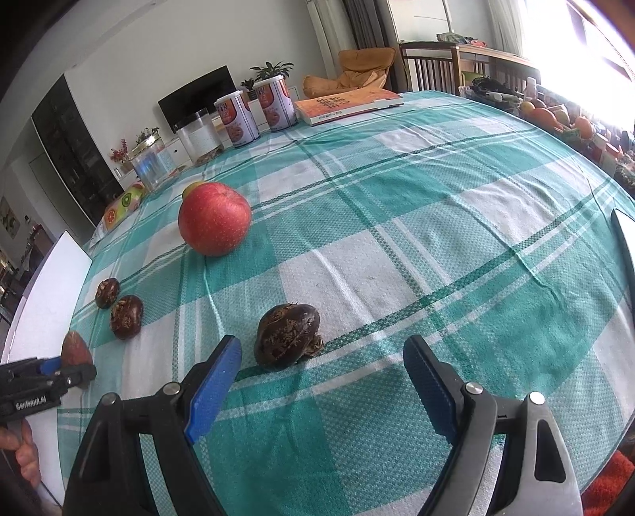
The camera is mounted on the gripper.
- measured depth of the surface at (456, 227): 166 millimeters
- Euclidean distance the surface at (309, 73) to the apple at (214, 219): 2905 millimeters
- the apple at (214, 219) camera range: 178 millimeters
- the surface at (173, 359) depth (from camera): 153 millimeters
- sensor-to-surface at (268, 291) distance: 173 millimeters
